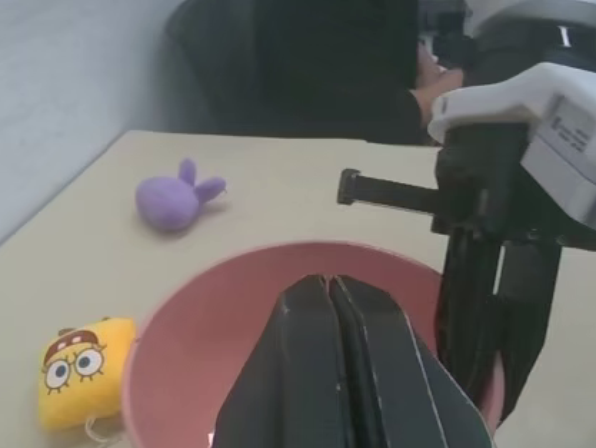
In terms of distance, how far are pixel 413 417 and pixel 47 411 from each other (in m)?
0.368

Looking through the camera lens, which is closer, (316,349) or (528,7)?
(316,349)

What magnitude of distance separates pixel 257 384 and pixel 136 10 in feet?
2.798

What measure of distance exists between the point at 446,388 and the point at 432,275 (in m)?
0.156

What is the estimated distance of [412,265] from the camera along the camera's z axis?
0.220 meters

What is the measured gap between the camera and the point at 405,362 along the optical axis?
67 millimetres

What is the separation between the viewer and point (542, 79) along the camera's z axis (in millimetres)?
139

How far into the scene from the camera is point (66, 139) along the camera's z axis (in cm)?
73.1

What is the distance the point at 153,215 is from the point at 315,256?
15.47 inches

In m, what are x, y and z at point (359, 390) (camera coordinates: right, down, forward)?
(0.007, 0.020, 0.066)

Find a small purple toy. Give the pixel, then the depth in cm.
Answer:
(179, 199), 58.9 cm

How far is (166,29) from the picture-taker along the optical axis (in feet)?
2.860

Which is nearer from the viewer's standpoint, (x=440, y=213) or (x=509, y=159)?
(x=509, y=159)

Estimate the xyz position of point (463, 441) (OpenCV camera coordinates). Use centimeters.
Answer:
(1.8, 2.4, 6.0)

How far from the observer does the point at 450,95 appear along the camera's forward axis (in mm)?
181

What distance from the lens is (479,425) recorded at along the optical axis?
0.062 metres

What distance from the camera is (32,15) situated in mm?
663

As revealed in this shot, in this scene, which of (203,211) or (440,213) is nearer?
(440,213)
